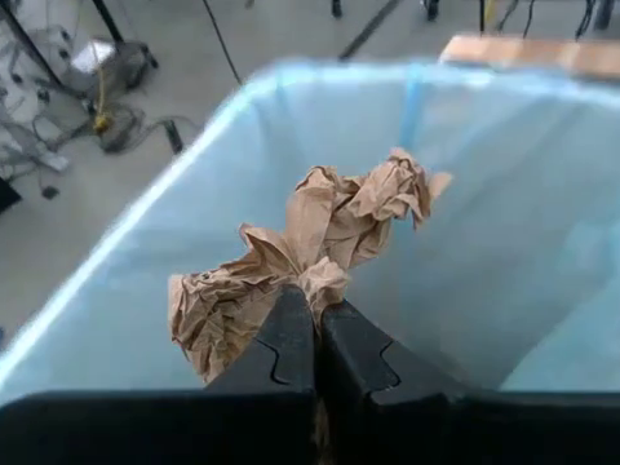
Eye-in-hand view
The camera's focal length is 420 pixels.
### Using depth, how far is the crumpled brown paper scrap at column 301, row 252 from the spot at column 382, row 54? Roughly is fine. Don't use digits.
Two hundred thirty centimetres

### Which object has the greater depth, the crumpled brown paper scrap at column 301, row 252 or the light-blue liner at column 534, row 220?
The light-blue liner

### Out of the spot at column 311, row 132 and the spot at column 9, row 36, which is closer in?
The spot at column 311, row 132

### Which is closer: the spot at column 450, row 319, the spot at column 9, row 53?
The spot at column 450, row 319

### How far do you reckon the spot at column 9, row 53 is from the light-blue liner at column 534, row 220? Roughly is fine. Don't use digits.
Three hundred sixty-seven centimetres

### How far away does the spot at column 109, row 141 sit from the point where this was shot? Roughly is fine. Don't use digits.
Two hundred twenty-nine centimetres

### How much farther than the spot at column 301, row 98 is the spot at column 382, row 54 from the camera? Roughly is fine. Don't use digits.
One hundred ninety-nine centimetres

